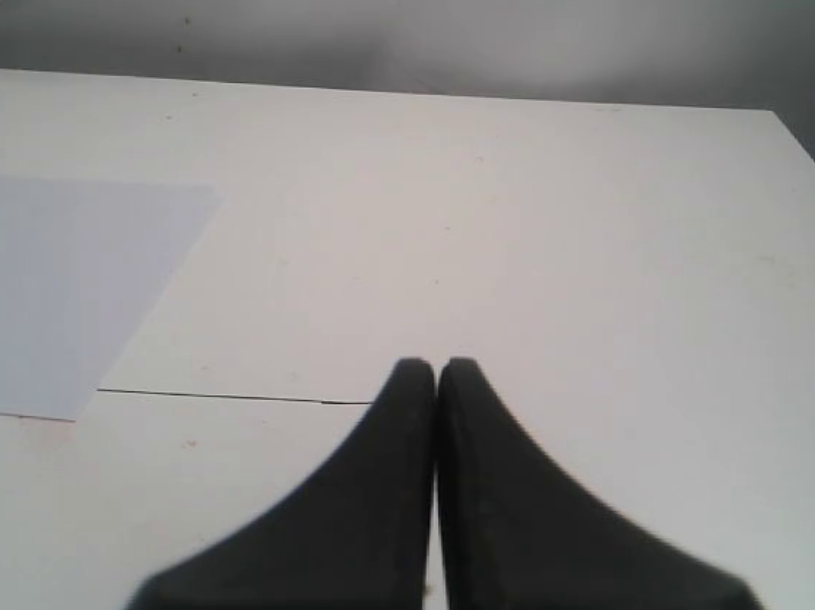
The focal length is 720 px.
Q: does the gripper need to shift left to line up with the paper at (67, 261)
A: yes
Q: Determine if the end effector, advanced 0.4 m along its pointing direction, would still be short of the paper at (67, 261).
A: no
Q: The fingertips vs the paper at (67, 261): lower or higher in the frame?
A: lower
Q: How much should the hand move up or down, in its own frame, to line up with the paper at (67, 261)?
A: 0.087 m down
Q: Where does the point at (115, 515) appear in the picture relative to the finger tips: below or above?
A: below
